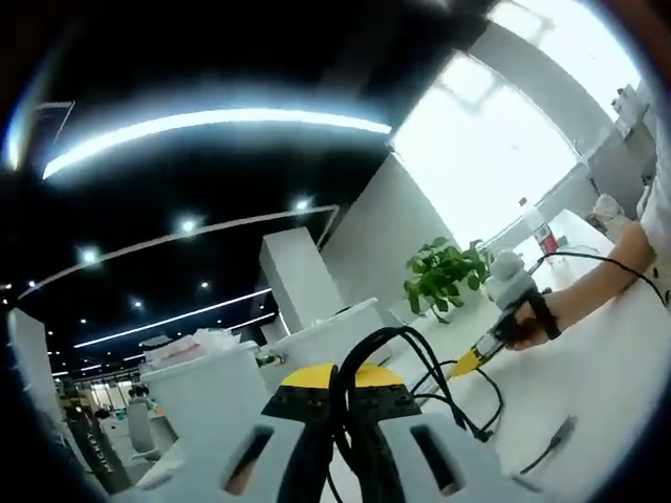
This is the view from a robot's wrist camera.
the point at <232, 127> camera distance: 178 cm
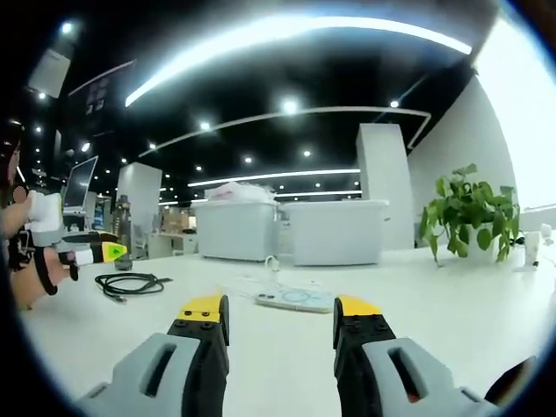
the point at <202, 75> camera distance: 205 cm
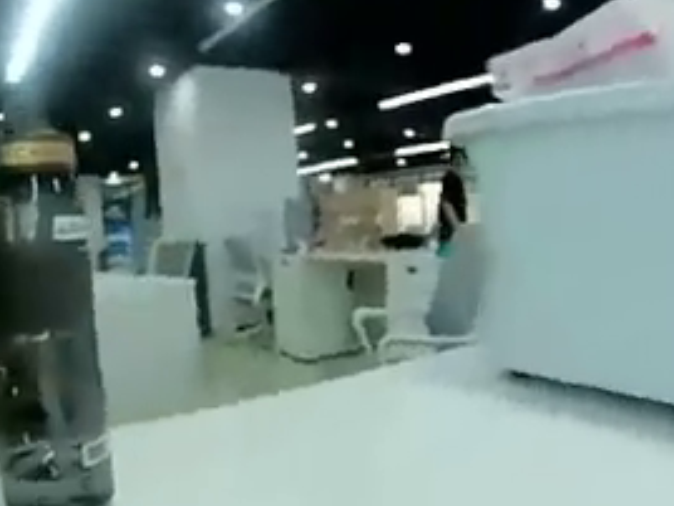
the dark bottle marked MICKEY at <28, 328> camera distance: 23 cm
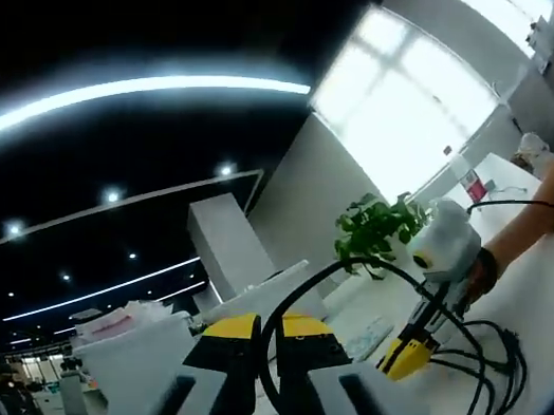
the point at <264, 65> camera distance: 224 cm
